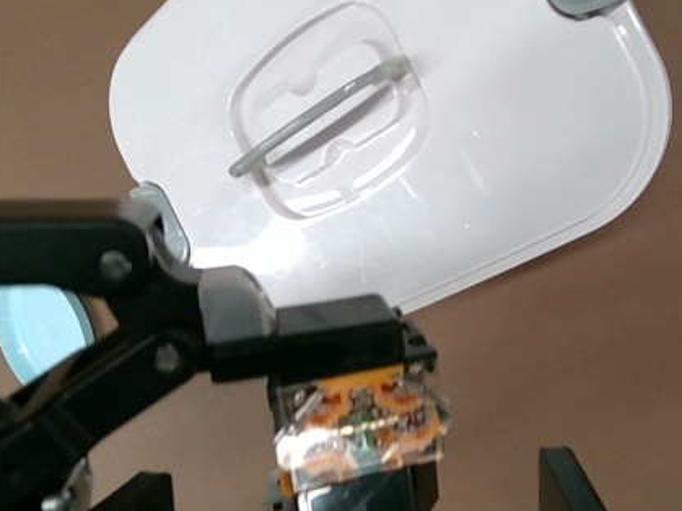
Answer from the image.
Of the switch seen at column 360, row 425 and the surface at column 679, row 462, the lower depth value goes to the switch seen at column 360, row 425.
